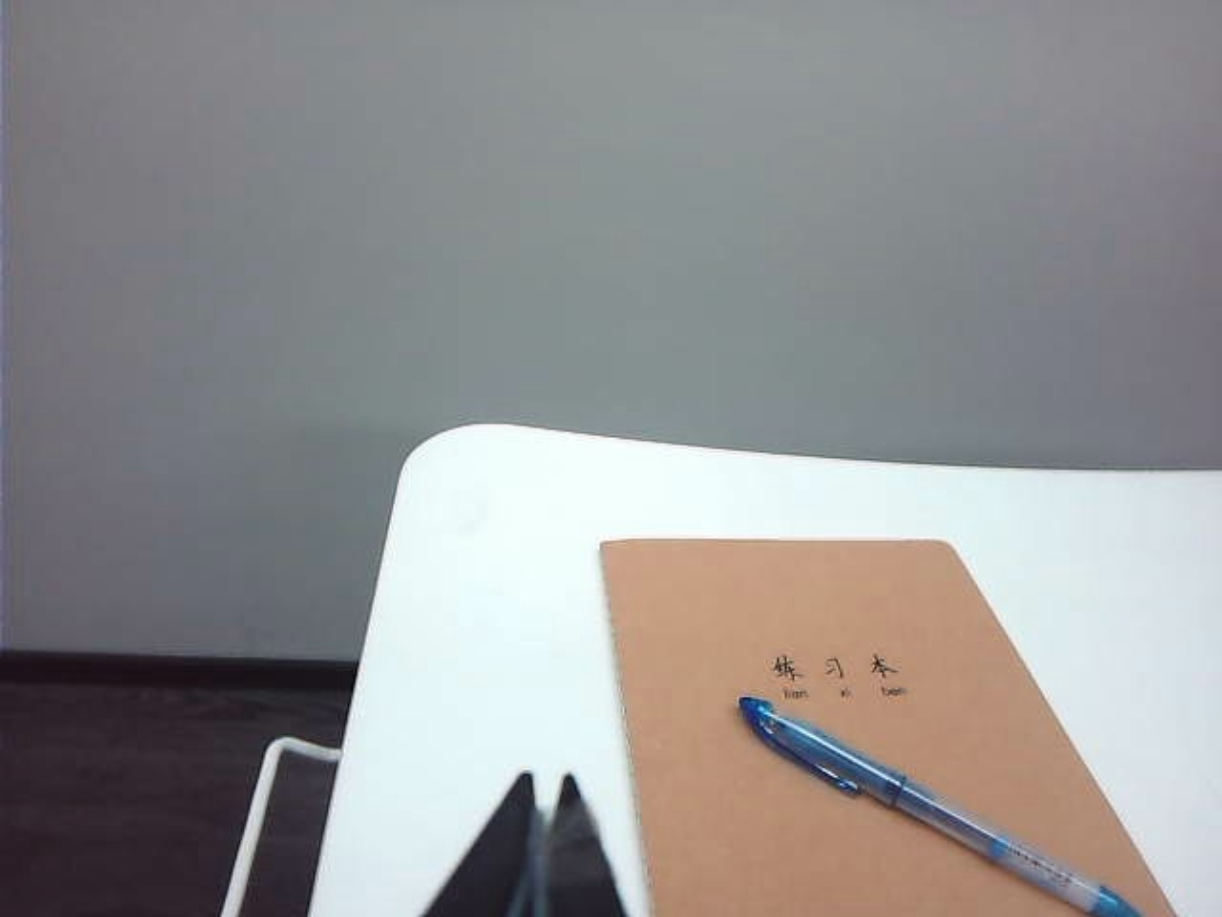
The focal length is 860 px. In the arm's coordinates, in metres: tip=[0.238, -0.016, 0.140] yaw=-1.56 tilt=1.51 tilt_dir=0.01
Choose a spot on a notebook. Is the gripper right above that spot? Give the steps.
Notebook: pixel (764, 767)
Where the gripper would land: below the image
Gap right in the image ≈ 0.073 m
Gap up in the image ≈ 0.153 m
Image right, in the arm's axes = (cos(yaw), sin(yaw)) = (cos(-1.56), sin(-1.56)) = (0.011, -1.000)
Image up, in the arm's axes = (-sin(yaw), cos(yaw)) = (1.000, 0.011)
Move = gap right · image right + gap up · image up = 0.073 · (0.011, -1.000) + 0.153 · (1.000, 0.011) = (0.154, -0.071) m
Goal = tip + move = (0.238, -0.016) + (0.154, -0.071) = (0.392, -0.087) m
Length of the move = √(0.154² + (-0.071)²) = 0.170 m
Lined up (within 0.02 m)? 0.170 ≥ 0.02, so no
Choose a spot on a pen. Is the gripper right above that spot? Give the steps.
Pen: pixel (917, 805)
Where the gripper would land: below the image
Gap right in the image ≈ 0.126 m
Gap up in the image ≈ 0.140 m
Image right, in the arm's axes = (cos(yaw), sin(yaw)) = (cos(-1.56), sin(-1.56)) = (0.011, -1.000)
Image up, in the arm's axes = (-sin(yaw), cos(yaw)) = (1.000, 0.011)
Move = gap right · image right + gap up · image up = 0.126 · (0.011, -1.000) + 0.140 · (1.000, 0.011) = (0.141, -0.124) m
Goal = tip + move = (0.238, -0.016) + (0.141, -0.124) = (0.379, -0.140) m
Length of the move = √(0.141² + (-0.124)²) = 0.188 m
Lined up (within 0.02 m)? 0.188 ≥ 0.02, so no
